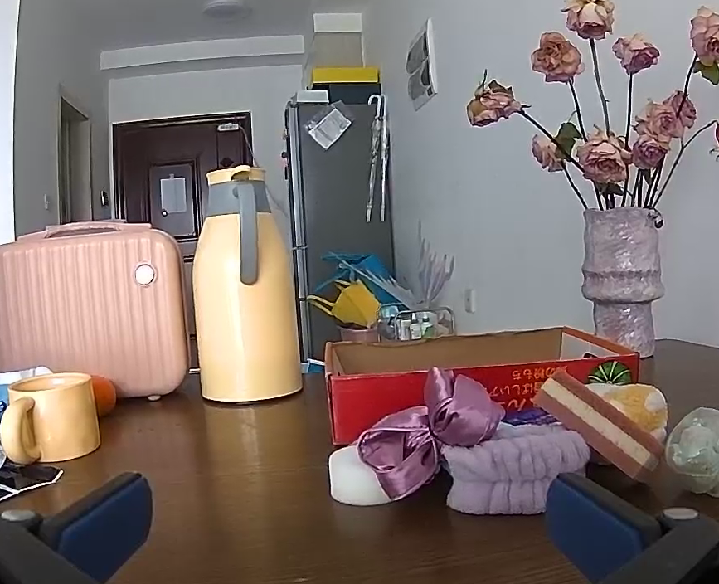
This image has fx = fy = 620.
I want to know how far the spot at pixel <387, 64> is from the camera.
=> Looks like 3.37 m.
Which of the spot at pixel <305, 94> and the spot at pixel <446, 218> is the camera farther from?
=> I think the spot at pixel <305, 94>.
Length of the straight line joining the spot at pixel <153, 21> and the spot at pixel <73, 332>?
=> I get 3.95 m.
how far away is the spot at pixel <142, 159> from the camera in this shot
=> Close to 4.88 m.
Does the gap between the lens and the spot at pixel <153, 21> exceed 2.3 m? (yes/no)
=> Yes.
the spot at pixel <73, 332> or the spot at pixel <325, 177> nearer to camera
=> The spot at pixel <73, 332> sits closer.
